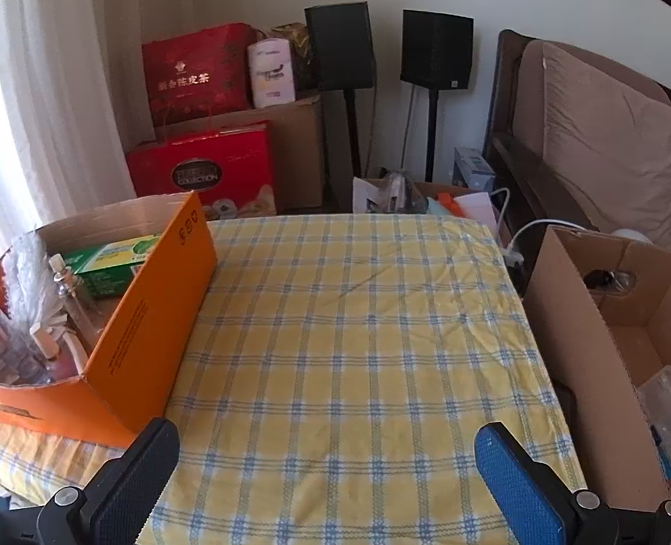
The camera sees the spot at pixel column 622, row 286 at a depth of 37.4 cm.
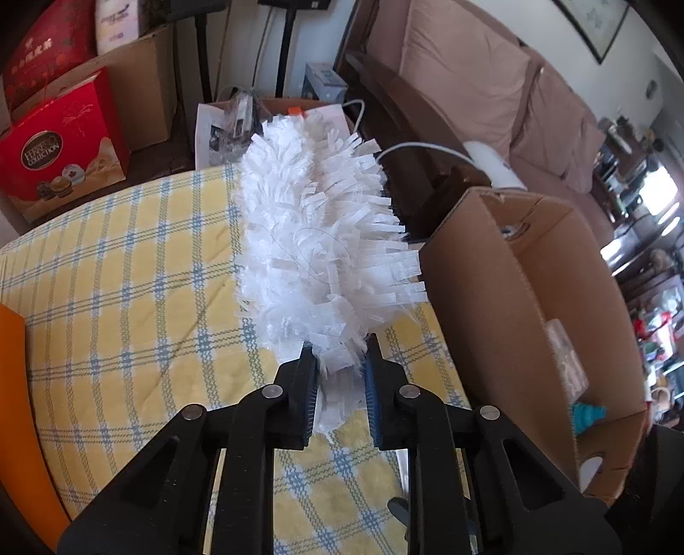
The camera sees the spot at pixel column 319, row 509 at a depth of 11.8 cm.
